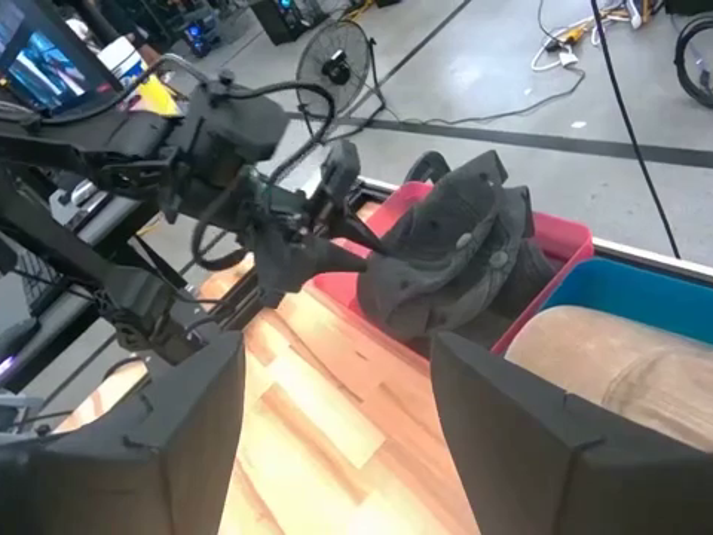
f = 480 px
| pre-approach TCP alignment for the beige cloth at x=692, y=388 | 230 mm to the right and 113 mm down |
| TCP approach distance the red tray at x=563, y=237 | 325 mm |
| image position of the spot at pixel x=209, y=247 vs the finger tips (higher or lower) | higher |
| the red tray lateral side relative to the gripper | right |
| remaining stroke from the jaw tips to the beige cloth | 151 mm |
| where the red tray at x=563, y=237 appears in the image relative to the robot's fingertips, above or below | above |
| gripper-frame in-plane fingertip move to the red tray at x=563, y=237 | 232 mm to the right and 69 mm down |
